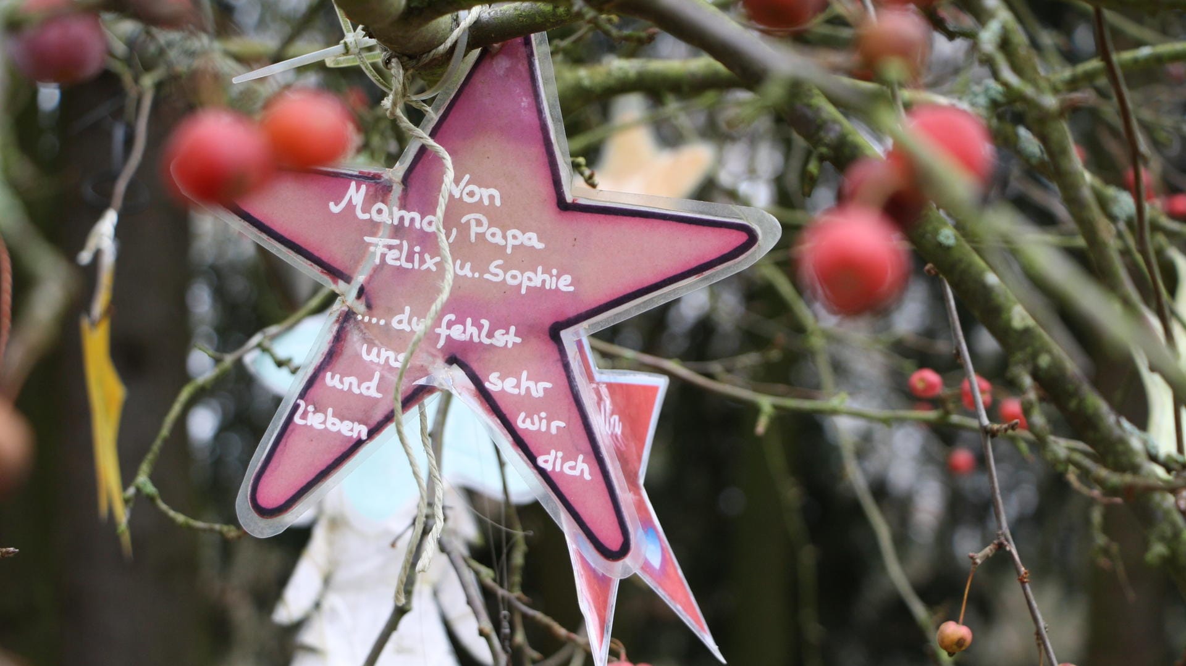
the pink star ornament at 490,305 or the blurred red fruit at 853,260 farther away ... The pink star ornament
the cluster of red berries at 883,210 long side ... 0.038 m
the cluster of red berries at 883,210 distance from the pink star ornament at 490,305 ... 0.127 m
the pink star ornament at 490,305 width estimate ... 0.144 m
the blurred red fruit at 853,260 - width ... 0.018 m
